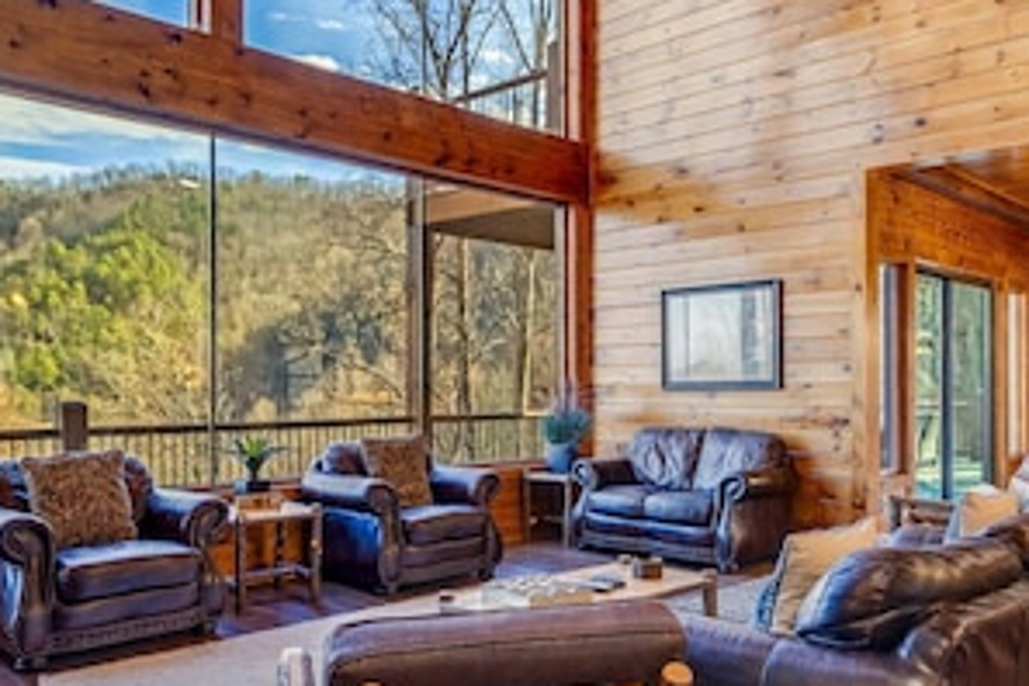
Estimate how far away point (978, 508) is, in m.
3.297
